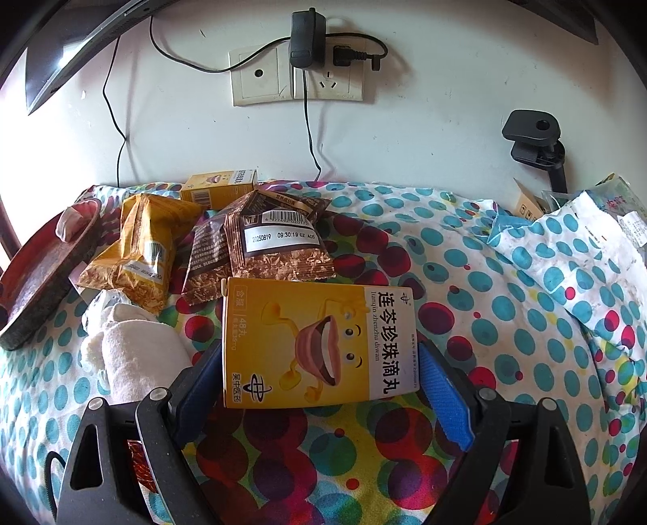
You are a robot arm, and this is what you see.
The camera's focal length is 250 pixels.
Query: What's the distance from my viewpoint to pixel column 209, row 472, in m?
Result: 0.076 m
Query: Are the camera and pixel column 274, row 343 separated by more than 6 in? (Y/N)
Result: N
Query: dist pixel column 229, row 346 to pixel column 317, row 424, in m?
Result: 0.054 m
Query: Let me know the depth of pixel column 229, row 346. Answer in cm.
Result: 8.4 cm
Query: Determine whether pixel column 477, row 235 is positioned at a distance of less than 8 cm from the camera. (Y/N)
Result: N
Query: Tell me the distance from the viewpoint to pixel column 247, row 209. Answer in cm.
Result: 13.7 cm
